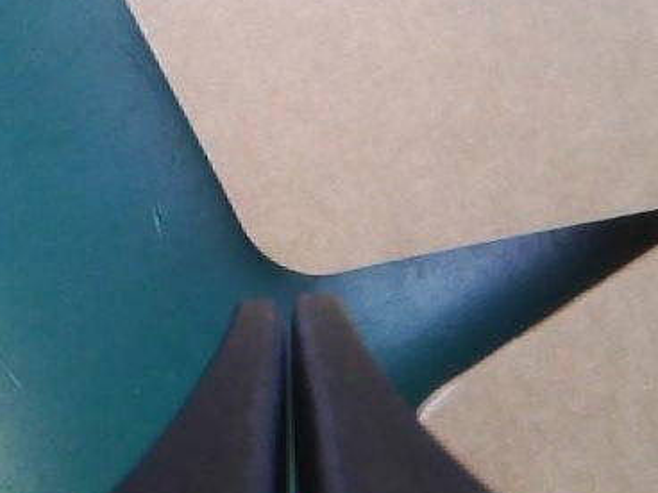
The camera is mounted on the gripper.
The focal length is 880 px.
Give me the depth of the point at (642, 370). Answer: 9.1 inches.
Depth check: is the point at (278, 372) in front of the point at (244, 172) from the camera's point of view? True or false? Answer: True.
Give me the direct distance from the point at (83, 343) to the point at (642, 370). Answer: 5.5 inches.
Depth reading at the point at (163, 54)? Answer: 8.7 inches.
